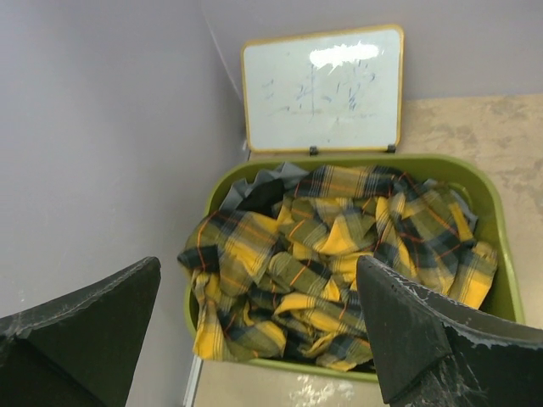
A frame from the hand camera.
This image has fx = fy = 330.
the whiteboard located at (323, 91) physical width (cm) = 20.8
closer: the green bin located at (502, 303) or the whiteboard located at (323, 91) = green bin
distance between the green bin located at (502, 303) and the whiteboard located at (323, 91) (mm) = 446
